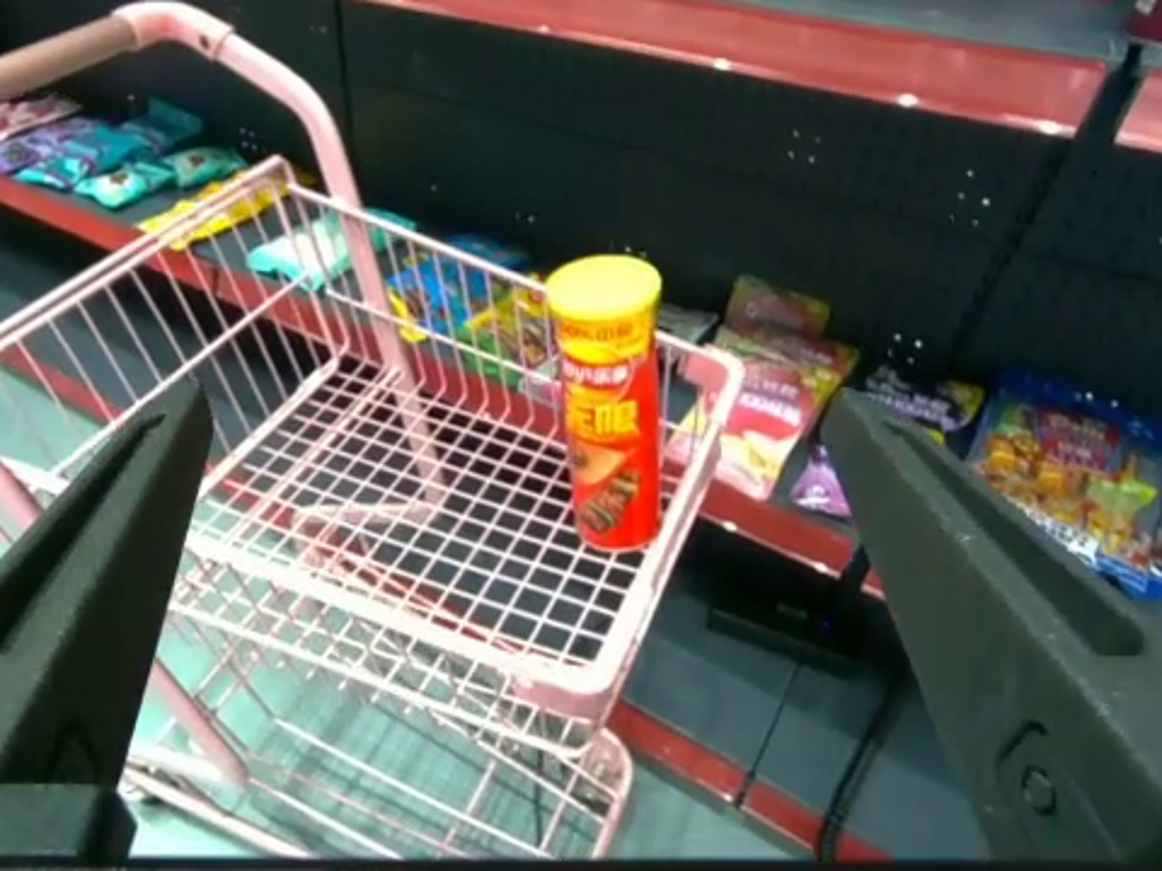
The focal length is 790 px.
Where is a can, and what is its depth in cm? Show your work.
Position in the image: (611, 397)
Edge pixels: (562, 403), (658, 402)
Size in the image = sqrt((658 - 562)^2 + (403 - 402)^2) = 96 px
Real size ≈ 6.1 cm
Distance = focal length * real size / size in the image = 790 * 6.1 / 96 = 50.2 cm
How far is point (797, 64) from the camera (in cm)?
51.7
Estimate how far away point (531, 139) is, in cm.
99.9
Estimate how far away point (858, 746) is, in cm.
98.6
